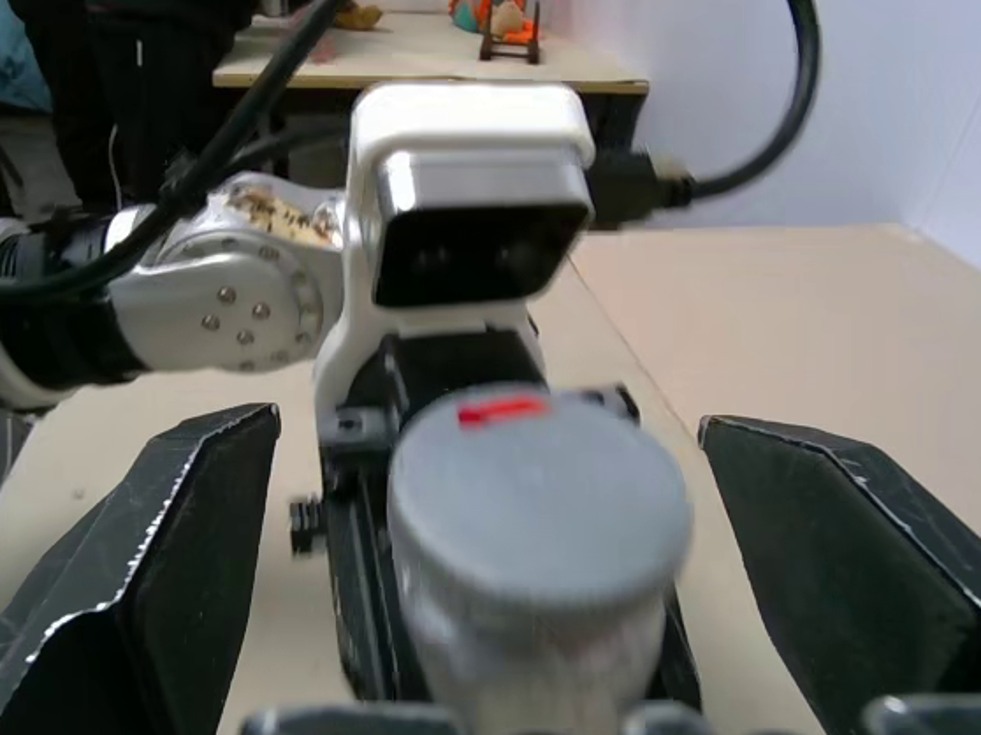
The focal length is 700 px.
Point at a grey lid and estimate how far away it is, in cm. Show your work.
Position in the image: (556, 510)
Endpoints: (389, 498), (686, 498)
Size in pixels = 686 - 389 = 297 px
True size ≈ 4.4 cm
Distance from the camera = focal length · true size / size in pixels = 700 · 4.4 / 297 = 10.4 cm
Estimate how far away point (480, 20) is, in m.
1.315
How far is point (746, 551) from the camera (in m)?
0.092
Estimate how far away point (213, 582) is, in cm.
7.5
